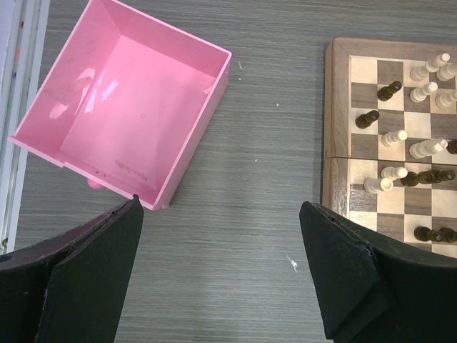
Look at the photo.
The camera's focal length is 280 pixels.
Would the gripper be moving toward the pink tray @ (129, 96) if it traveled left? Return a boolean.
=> true
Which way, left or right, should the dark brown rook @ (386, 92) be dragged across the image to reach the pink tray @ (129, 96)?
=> left
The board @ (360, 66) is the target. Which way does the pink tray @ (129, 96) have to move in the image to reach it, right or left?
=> right
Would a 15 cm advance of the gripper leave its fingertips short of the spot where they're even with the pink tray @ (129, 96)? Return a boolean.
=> true
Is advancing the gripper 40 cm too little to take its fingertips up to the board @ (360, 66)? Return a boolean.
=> false
